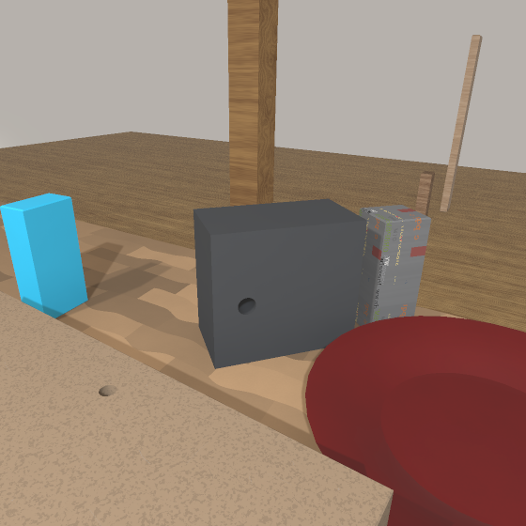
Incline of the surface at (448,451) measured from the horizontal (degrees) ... 0
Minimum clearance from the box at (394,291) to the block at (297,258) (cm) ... 1.3
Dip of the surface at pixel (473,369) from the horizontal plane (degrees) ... 27
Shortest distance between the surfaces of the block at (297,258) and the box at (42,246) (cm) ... 8.7
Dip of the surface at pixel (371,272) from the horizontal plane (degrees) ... 90
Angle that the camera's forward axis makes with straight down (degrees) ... 67
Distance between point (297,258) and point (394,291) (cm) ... 7.1
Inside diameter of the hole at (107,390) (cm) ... 0.6
